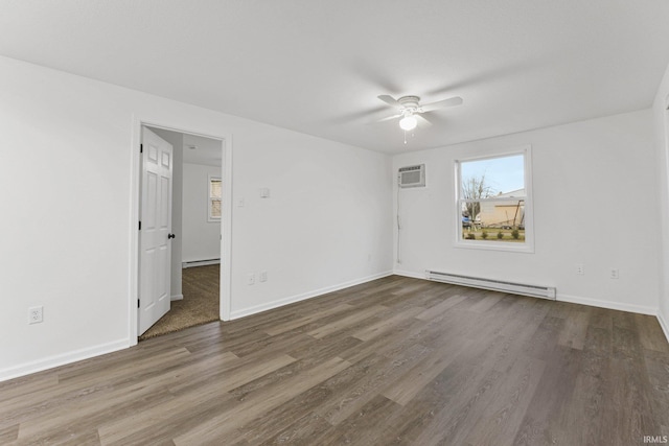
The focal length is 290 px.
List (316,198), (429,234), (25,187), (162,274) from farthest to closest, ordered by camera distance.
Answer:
1. (429,234)
2. (316,198)
3. (162,274)
4. (25,187)

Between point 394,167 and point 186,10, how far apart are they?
4543 millimetres

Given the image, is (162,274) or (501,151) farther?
(501,151)

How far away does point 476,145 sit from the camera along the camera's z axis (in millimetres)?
4672

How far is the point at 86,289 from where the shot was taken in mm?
2482

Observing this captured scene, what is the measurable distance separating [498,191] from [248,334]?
4.20 meters

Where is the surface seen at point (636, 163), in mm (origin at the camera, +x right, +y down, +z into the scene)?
(3547, -701, 3416)

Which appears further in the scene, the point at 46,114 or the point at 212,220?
the point at 212,220

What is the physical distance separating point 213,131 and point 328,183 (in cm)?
188

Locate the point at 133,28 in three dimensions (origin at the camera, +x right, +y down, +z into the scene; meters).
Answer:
(-1.29, -1.25, 1.86)

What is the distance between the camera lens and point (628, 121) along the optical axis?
136 inches

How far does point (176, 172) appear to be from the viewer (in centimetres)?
407

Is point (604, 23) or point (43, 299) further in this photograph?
point (43, 299)

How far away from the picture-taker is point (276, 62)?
7.50ft

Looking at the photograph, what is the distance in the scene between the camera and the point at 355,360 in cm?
240

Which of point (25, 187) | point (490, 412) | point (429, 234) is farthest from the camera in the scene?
point (429, 234)

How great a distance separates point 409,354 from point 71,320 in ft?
9.33

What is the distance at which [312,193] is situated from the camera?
14.2ft

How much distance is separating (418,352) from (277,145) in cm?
294

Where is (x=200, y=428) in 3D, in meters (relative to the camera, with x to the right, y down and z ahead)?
(-0.76, 1.16, 1.63)

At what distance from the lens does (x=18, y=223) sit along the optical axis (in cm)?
221

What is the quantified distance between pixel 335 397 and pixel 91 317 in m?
2.20

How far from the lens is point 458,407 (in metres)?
1.81
